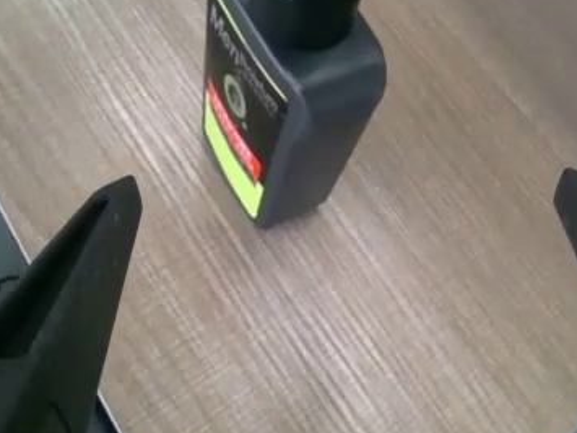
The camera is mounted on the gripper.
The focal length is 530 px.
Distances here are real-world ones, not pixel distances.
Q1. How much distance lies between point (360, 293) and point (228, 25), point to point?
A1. 13.1cm

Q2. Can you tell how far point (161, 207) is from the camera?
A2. 24.0cm

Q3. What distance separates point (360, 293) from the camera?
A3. 24.2cm

